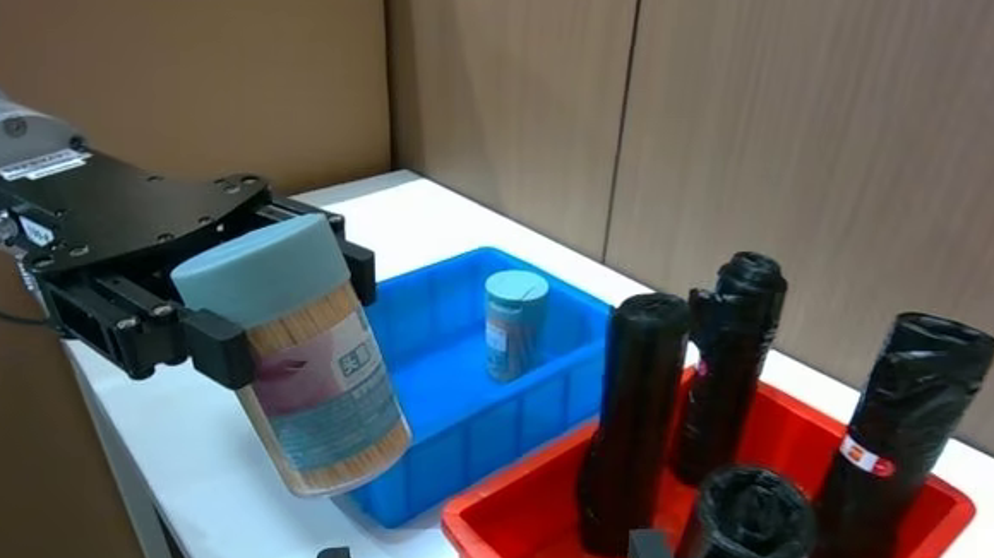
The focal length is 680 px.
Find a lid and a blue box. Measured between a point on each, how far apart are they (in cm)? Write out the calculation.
Lid: at (269, 271), depth: about 18.5 cm
Blue box: at (475, 423), depth: about 42.2 cm
Gap in the image plane: about 8.9 cm
Depth gap = 42.2 - 18.5 = 23.7 cm
Total distance = sqrt(gap in the image plane^2 + depth gap^2) = sqrt(8.9^2 + 23.7^2) = 25.3 cm
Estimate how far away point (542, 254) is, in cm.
75.5
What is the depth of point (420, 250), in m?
0.752
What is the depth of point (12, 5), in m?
0.608
